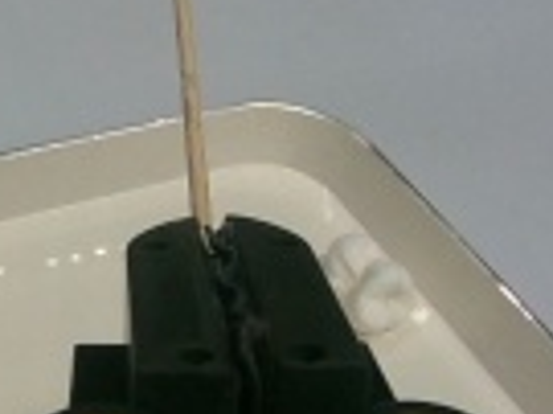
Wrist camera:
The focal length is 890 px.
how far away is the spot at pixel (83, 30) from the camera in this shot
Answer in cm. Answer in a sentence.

The estimated depth of the spot at pixel (83, 30) from the camera is 30.8cm.

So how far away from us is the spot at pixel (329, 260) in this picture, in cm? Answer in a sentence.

The depth of the spot at pixel (329, 260) is 23.9cm.

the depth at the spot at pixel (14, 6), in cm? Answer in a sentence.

The depth of the spot at pixel (14, 6) is 30.8cm.

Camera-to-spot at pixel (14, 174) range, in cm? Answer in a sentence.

The spot at pixel (14, 174) appears at a camera distance of 22.9cm.

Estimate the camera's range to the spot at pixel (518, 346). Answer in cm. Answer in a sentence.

Seen from the camera, the spot at pixel (518, 346) lies at a depth of 23.3cm.

